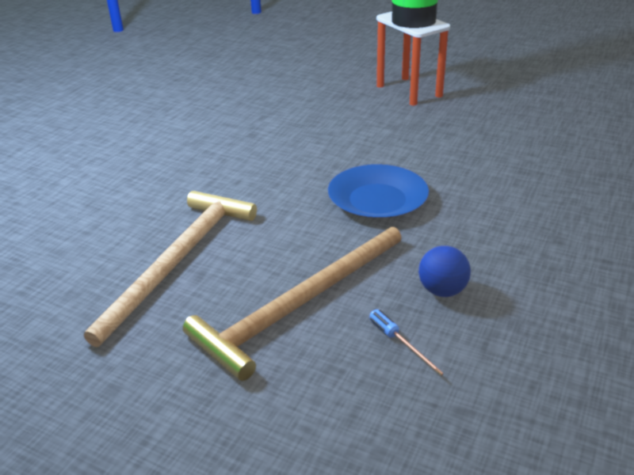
The depth of the hammer near <280, 308> is 84.5 cm.
The depth of the screwdriver near <393, 332> is 81.8 cm.
The depth of the surface at <203, 347> is 80.6 cm.
